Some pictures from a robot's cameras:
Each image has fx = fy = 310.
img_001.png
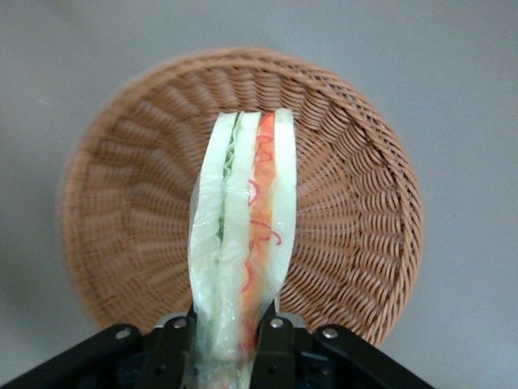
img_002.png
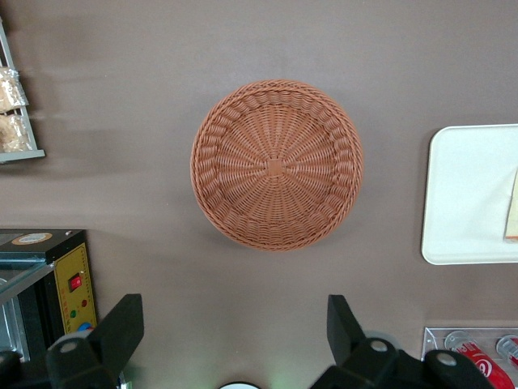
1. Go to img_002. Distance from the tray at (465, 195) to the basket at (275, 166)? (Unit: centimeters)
It comes to 36.2 cm.
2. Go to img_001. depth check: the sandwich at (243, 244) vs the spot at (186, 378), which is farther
It's the sandwich at (243, 244).
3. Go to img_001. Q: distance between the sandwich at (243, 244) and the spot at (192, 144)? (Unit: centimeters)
It's about 17.2 cm.
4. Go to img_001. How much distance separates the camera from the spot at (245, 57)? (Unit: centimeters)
It's 23.0 cm away.
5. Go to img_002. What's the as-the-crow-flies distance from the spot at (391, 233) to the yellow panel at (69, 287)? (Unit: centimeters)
That's roughly 61.0 cm.
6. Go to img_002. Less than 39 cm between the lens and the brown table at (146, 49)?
No.
